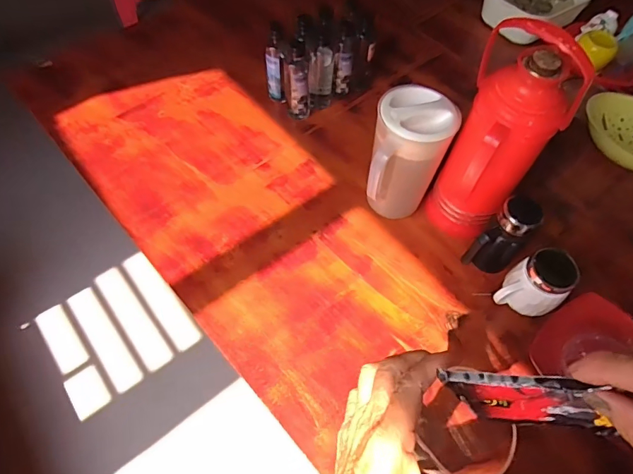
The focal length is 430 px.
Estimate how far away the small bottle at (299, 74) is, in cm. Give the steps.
Endpoints: (295, 39), (299, 119)
Real size ≈ 17.1 cm
Apparent size = √((299 − 295)² + (119 − 39)²) = 80 px
Depth = focal length × real size ÷ apparent size = 430 × 17.1 ÷ 80 = 91.9 cm
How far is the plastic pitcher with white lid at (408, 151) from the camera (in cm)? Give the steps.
Endpoints: (434, 89), (371, 208)
Real size ≈ 23.8 cm
Apparent size = √((434 − 371)² + (208 − 89)²) = 135 px
Depth = focal length × real size ÷ apparent size = 430 × 23.8 ÷ 135 = 75.8 cm
